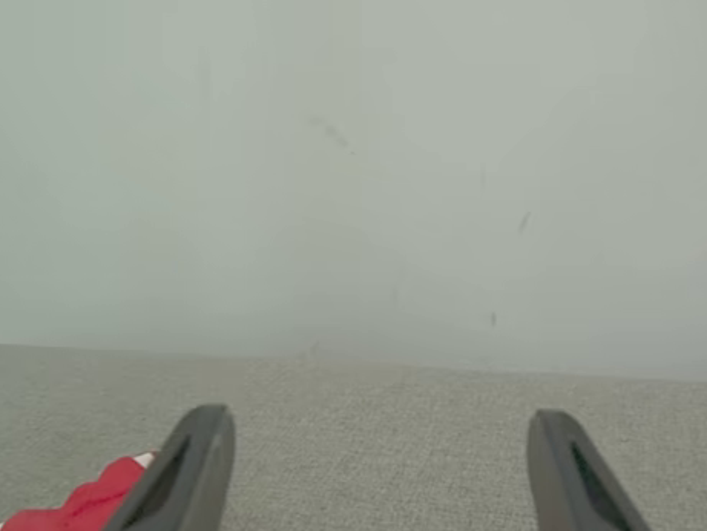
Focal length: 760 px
Q: What distance separates the surface at (397, 370) from the camera? In centimeters, please. Answer in JSON.
A: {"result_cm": 44.1}
Q: How far from the surface at (582, 253) is the surface at (460, 218)? In centimeters, please. Answer in JSON.
A: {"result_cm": 10.5}
Q: What depth does the camera see the surface at (460, 218) at? In centimeters, please. Answer in JSON.
A: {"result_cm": 64.0}
Q: Could you tell me how far apart the surface at (502, 2) and the surface at (554, 171) really are? In centimeters, please. Answer in JSON.
A: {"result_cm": 13.4}
